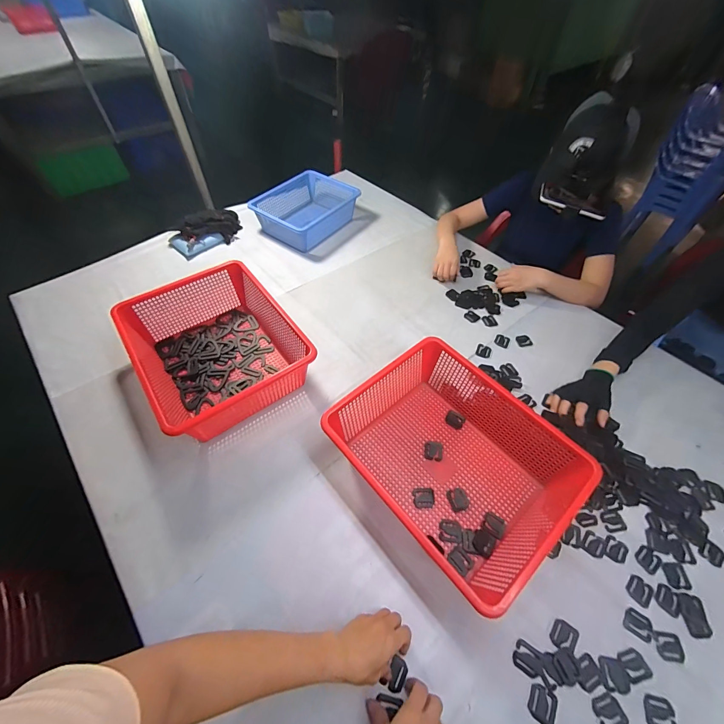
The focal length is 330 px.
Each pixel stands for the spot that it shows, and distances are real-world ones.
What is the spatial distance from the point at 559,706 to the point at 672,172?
2.547m

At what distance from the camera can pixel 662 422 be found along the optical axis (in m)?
0.719

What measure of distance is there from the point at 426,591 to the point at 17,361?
107.7 centimetres

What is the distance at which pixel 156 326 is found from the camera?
2.581 feet

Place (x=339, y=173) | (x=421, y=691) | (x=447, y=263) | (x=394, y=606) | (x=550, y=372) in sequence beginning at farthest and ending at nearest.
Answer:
(x=339, y=173)
(x=447, y=263)
(x=550, y=372)
(x=394, y=606)
(x=421, y=691)

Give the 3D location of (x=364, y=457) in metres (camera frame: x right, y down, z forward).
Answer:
(0.006, 0.192, 0.663)

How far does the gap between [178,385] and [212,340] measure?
13.3cm

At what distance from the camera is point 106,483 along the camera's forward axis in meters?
0.627

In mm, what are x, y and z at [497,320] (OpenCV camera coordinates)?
(366, -112, 889)

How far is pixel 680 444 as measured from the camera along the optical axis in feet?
2.292

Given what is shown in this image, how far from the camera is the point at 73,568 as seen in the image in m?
0.934

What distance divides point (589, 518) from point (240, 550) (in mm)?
630

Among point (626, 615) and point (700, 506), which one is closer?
point (626, 615)

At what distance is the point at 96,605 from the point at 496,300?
1445 millimetres

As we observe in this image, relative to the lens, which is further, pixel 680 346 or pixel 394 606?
pixel 680 346

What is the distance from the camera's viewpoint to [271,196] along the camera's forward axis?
1.079 metres

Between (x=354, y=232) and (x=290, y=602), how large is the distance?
1004 millimetres

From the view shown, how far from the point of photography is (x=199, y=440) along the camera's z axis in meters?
0.663

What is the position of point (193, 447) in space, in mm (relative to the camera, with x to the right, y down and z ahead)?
(-337, 171, 655)

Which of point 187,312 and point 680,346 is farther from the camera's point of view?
point 680,346

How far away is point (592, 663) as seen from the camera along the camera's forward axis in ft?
1.596

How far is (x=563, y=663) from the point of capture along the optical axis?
1.588 ft

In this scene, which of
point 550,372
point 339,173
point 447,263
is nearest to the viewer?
point 550,372
